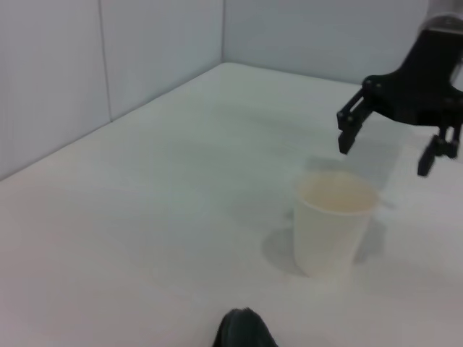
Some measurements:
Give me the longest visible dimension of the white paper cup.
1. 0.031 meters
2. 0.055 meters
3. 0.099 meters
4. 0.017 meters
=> 3
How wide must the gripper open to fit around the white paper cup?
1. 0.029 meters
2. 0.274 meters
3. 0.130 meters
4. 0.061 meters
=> 4
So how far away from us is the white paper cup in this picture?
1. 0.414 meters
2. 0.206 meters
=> 1
